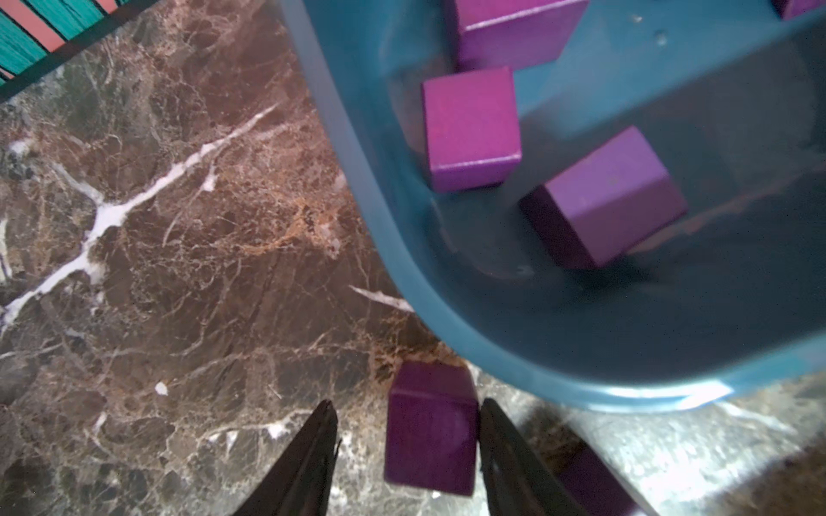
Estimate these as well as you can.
the purple brick @ (434, 405) horizontal offset from tool tip:
right: 0.8 centimeters
estimated depth of the purple brick @ (434, 405):
8.7 centimeters
